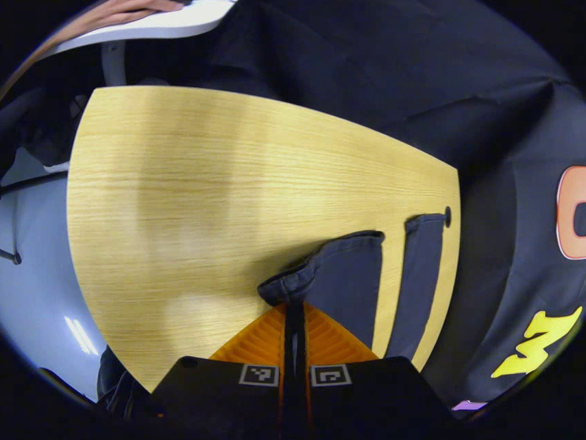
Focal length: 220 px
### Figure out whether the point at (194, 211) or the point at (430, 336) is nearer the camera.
Looks like the point at (194, 211).

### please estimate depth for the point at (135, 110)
It's 115 mm away.

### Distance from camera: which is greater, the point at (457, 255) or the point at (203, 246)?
I'd go with the point at (457, 255).

